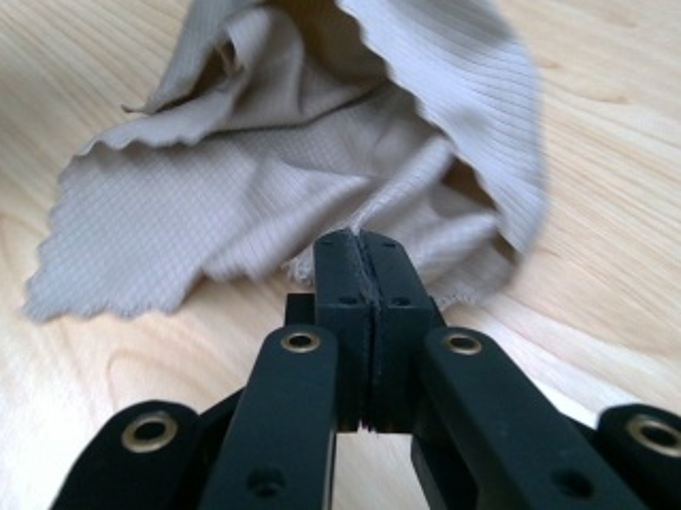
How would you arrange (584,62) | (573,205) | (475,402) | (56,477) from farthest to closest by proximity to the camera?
(584,62)
(573,205)
(56,477)
(475,402)

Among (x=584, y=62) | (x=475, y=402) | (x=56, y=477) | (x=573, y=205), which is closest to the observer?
(x=475, y=402)

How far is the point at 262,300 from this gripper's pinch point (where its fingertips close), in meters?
0.048

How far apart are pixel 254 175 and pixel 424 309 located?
3.80 inches

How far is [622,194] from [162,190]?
173mm

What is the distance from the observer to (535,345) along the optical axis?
149 millimetres

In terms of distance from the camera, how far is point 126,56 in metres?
0.214

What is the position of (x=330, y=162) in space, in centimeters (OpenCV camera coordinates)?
(-0.4, -3.1, 15.7)

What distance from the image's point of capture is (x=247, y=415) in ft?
0.182

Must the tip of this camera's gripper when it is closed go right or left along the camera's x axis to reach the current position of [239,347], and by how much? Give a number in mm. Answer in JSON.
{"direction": "left", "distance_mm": 34}

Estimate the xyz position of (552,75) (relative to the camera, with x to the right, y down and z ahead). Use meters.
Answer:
(0.098, -0.084, 0.220)

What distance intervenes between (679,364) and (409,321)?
120 mm

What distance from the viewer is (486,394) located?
6.1 centimetres

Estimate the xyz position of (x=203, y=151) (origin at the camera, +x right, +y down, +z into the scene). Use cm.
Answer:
(-4.9, -3.7, 16.2)

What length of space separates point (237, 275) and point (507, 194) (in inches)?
3.32

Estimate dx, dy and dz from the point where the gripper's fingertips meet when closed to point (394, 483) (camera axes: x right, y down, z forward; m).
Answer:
(0.012, 0.055, 0.013)

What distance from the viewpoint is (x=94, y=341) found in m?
0.141

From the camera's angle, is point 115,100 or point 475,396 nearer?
point 475,396

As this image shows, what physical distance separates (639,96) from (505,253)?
130 millimetres

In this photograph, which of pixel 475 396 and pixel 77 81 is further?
pixel 77 81

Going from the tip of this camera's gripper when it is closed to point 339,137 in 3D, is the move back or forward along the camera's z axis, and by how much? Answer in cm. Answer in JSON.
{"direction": "forward", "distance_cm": 4.8}

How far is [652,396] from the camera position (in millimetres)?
142

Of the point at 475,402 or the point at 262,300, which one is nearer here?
the point at 475,402

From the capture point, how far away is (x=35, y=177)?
0.571 ft

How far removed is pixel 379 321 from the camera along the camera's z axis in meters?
0.078

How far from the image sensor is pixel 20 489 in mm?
119

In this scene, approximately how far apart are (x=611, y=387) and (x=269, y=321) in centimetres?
10.6
